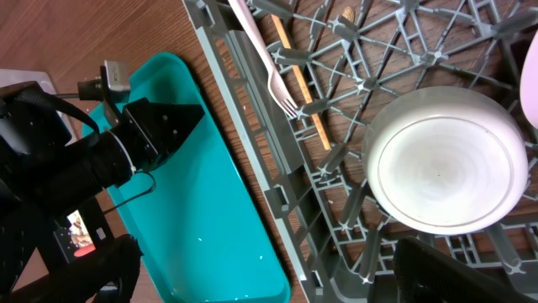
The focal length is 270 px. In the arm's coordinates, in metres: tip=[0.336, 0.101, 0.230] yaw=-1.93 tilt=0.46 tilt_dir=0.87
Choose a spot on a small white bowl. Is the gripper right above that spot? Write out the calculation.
Small white bowl: at (445, 163)
Going straight down, the gripper lands at: (358, 130)
Offset right in the image ≈ 0.071 m
Offset up in the image ≈ 0.000 m
Image right, in the arm's axes = (cos(yaw), sin(yaw)) = (cos(-1.93), sin(-1.93)) = (-0.352, -0.936)
Image up, in the arm's axes = (-sin(yaw), cos(yaw)) = (0.936, -0.352)
Move = offset right × image right + offset up × image up = 0.071 × (-0.352, -0.936) + 0.000 × (0.936, -0.352) = (-0.025, -0.066) m
Target = tip + move = (0.336, 0.101) + (-0.025, -0.066) = (0.311, 0.035) m
Distance to move = √((-0.025)² + (-0.066)²) = 0.071 m
Lined up (within 0.02 m)? 0.071 ≥ 0.02, so no
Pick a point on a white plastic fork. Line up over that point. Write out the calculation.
White plastic fork: at (279, 92)
Going straight down, the gripper lands at: (358, 130)
Offset right in the image ≈ -0.086 m
Offset up in the image ≈ 0.038 m
Image right, in the arm's axes = (cos(yaw), sin(yaw)) = (cos(-1.93), sin(-1.93)) = (-0.352, -0.936)
Image up, in the arm's axes = (-sin(yaw), cos(yaw)) = (0.936, -0.352)
Move = offset right × image right + offset up × image up = -0.086 × (-0.352, -0.936) + 0.038 × (0.936, -0.352) = (0.066, 0.067) m
Target = tip + move = (0.336, 0.101) + (0.066, 0.067) = (0.402, 0.168) m
Distance to move = √(0.066² + 0.067²) = 0.094 m
Lined up to begin with (within 0.02 m)? 0.094 ≥ 0.02, so no
